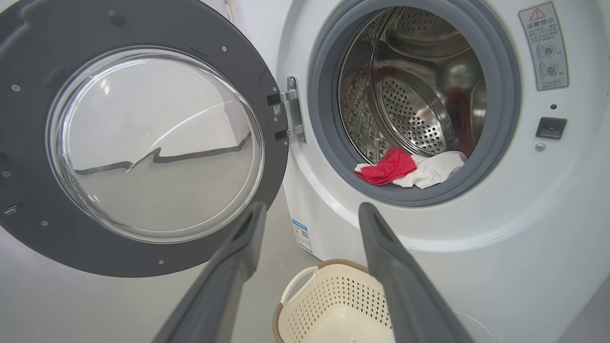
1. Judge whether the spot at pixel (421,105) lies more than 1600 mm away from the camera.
No.
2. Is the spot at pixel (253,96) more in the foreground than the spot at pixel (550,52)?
No.
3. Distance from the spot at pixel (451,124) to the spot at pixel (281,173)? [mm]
477
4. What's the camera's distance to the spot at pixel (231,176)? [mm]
466
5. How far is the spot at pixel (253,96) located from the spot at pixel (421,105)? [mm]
493
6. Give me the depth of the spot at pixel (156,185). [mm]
400
